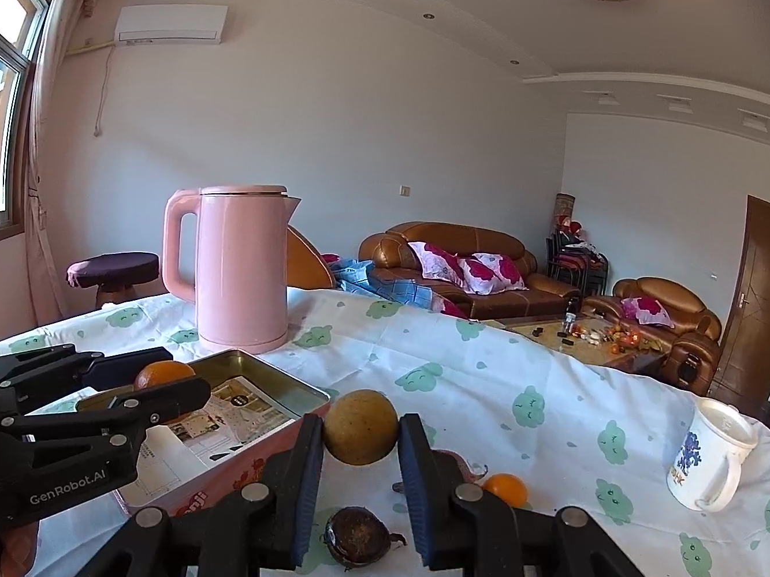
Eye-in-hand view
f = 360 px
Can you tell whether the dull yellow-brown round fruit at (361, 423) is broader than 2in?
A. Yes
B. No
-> B
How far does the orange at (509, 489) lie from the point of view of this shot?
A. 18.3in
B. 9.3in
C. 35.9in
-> B
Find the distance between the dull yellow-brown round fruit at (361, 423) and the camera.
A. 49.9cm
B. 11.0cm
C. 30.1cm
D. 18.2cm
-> B
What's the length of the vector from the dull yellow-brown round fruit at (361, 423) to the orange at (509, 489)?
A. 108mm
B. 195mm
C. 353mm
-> B
